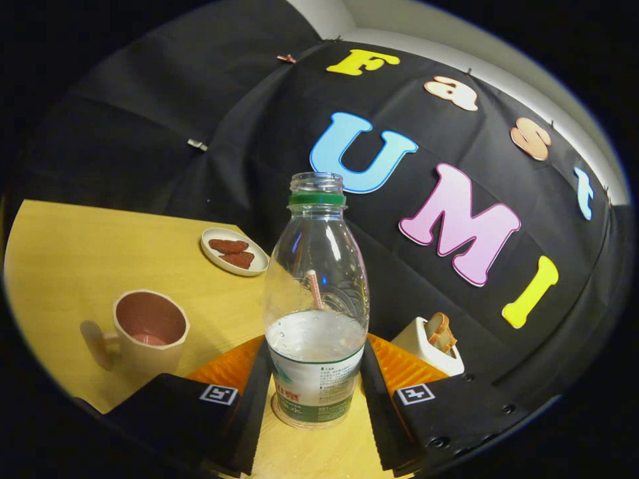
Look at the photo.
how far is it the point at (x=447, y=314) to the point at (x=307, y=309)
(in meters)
Approximately 0.647 m.
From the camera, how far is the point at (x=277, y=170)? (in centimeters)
Approximately 77.2 cm.
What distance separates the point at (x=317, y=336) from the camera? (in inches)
Approximately 3.7 in.
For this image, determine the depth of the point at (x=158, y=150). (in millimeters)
Approximately 638 mm.
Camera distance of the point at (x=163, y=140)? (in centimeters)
Approximately 63.0 cm.
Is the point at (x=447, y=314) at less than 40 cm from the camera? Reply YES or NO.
NO.
